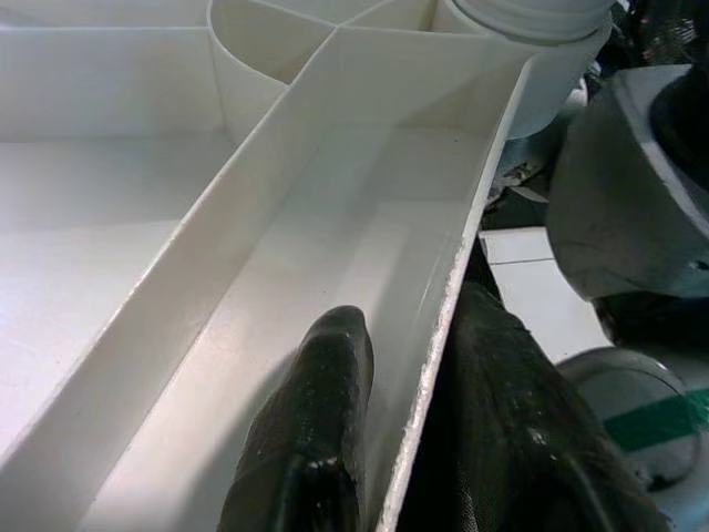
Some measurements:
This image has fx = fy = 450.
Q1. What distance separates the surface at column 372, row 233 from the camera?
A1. Around 146 mm.

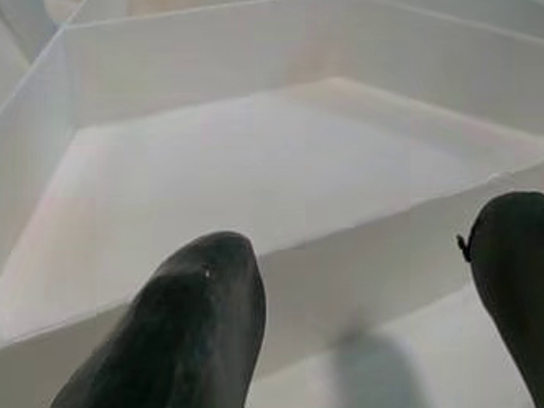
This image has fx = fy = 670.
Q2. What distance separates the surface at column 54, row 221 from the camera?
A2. Around 162 mm.

